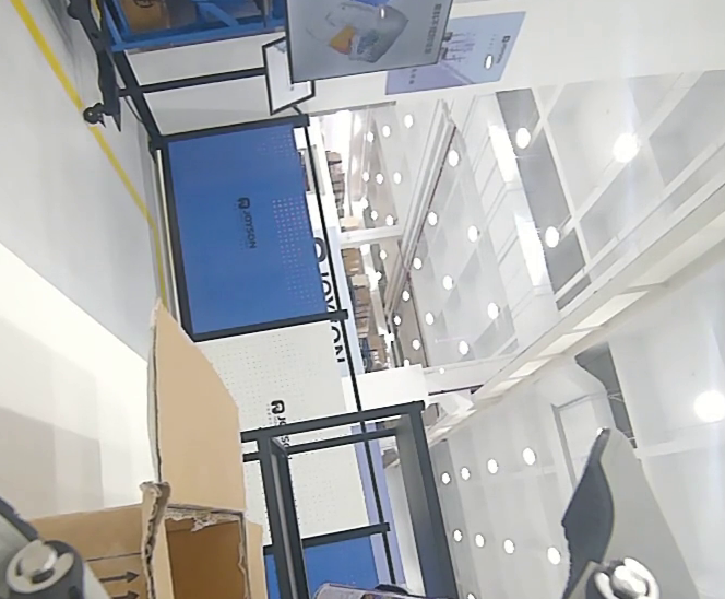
Query: How far does the camera sit from the point at (35,175)?
(A) 1.98 metres (B) 0.95 metres (C) 8.65 metres (D) 4.14 metres
Result: A
Query: How far does the camera sit from the point at (108,74)?
(A) 1.03 metres (B) 2.89 metres (C) 1.72 metres
Result: B
Query: How far does the camera sit from the point at (646,20)?
(A) 6.72 metres (B) 4.00 metres (C) 11.30 metres (D) 18.98 metres
Result: B
Query: How far does the camera sit from the point at (657,91)?
(A) 1.58 metres (B) 2.84 metres (C) 5.12 metres
Result: C
Query: How far does the camera sit from the point at (490,500)?
(A) 11.81 metres (B) 6.07 metres (C) 3.12 metres (D) 1.60 metres
Result: B
Query: How far does the camera sit from the point at (157,56)?
(A) 3.46 metres (B) 1.96 metres
Result: A
